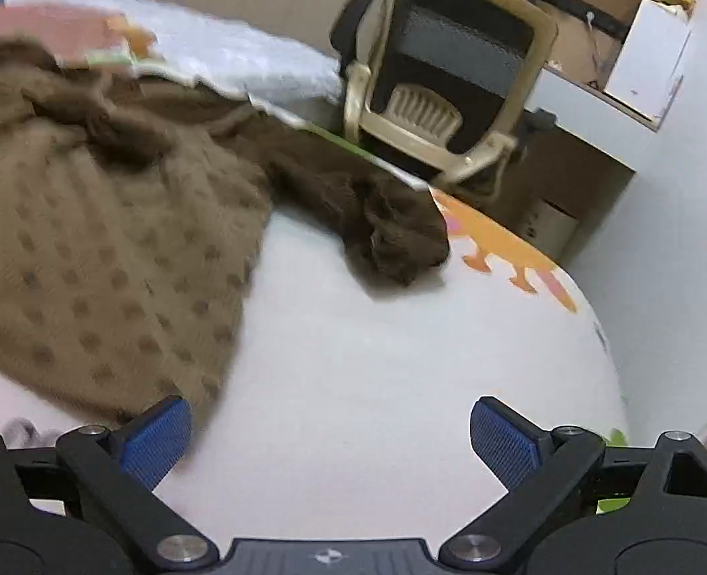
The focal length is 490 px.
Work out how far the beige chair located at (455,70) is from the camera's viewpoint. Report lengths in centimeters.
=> The camera is separated from the beige chair located at (455,70) by 114.5 centimeters.
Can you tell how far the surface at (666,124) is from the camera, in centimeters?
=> The range from the camera to the surface at (666,124) is 123.6 centimeters.
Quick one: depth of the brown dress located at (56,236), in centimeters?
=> The range from the camera to the brown dress located at (56,236) is 24.9 centimeters.
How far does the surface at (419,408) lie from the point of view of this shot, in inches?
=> Measured from the camera, the surface at (419,408) is 10.1 inches away.
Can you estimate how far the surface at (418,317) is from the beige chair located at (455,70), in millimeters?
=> Measured in 3D, the distance from the beige chair located at (455,70) to the surface at (418,317) is 1015 millimeters.
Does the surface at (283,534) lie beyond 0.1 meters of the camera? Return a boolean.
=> True
